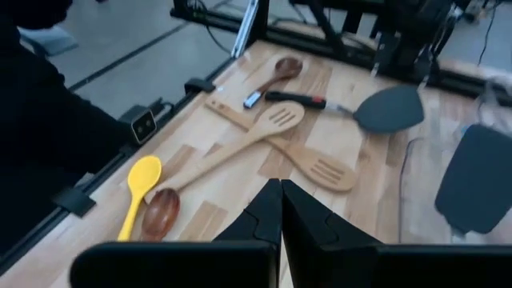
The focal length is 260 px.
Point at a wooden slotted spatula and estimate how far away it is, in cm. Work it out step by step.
Location: (282, 117)
Edge pixels: (158, 185), (301, 106)
Apparent size = √((301 - 158)² + (185 - 106)²) = 163 px
Physical size ≈ 27.6 cm
Depth = focal length × physical size / apparent size = 260 × 27.6 / 163 = 44.0 cm
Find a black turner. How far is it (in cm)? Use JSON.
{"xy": [388, 113], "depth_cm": 45.6}
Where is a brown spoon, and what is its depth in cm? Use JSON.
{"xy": [286, 69], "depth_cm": 57.4}
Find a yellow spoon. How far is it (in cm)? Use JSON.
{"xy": [146, 169], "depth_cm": 37.1}
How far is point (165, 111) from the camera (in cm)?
45.3
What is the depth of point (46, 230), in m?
0.313
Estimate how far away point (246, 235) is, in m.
0.061
